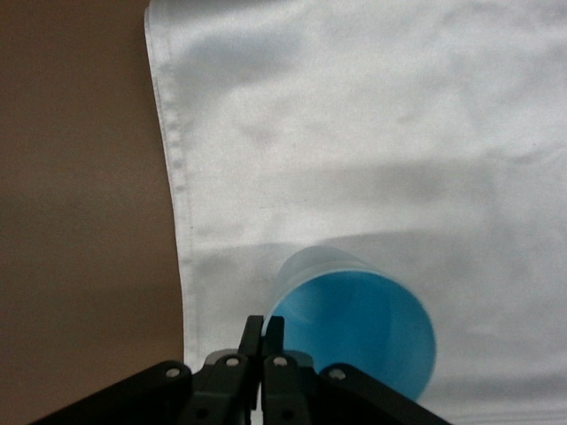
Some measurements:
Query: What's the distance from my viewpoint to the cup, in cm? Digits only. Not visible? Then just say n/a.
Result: 21.1
